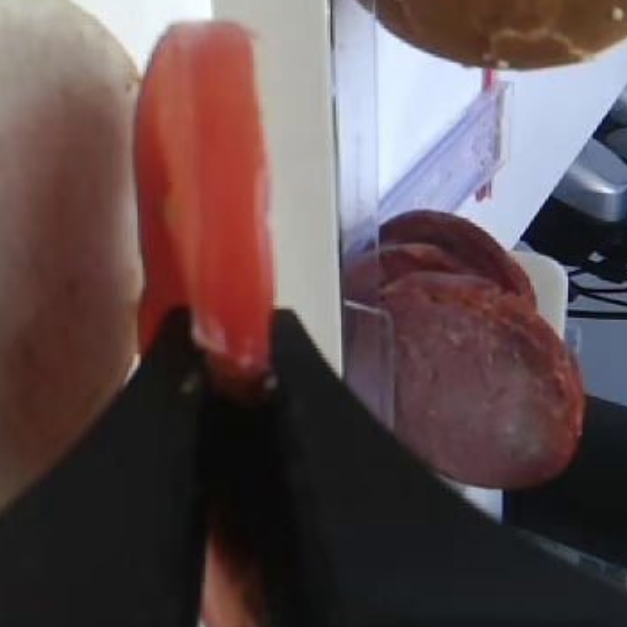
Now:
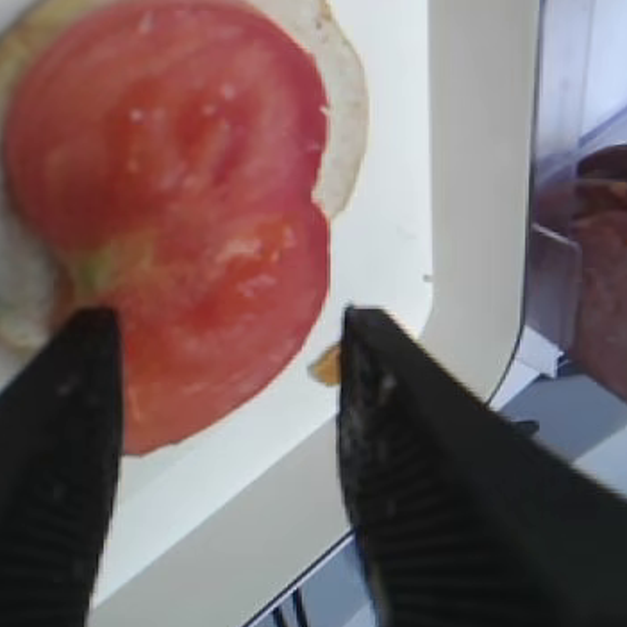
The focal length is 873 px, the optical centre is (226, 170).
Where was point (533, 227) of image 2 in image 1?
[344, 302]
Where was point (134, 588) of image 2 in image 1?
out of view
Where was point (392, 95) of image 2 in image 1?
hidden
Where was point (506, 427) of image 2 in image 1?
on the gripper
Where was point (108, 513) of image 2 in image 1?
on the gripper
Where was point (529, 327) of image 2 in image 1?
hidden
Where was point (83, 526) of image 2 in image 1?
on the gripper
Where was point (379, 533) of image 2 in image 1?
on the gripper
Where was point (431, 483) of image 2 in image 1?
on the gripper
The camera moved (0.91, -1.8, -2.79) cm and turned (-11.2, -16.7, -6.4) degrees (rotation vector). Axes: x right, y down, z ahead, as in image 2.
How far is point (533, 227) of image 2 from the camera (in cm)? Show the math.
In image 1: (344, 302)
Lens distortion: small
With the camera's turn undone = (344, 302) rotated by (11.2, 16.7, 6.4) degrees = (611, 162)
Disparity in x = 611 - 533 = 78 px
Pixels from centre = 611 - 226 = 385 px
Depth = (focal length * move right - pixels from centre * move ahead) / disparity = (873 * 0.91 - 385 * (-2.79)) / 78 = (794.43 - (-1074.15)) / 78 = 1868.58 / 78 = 24.0 cm
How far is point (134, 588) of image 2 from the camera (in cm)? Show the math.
In image 1: out of view, so can't triangulate
Depth by eye ≈ 21.8 cm
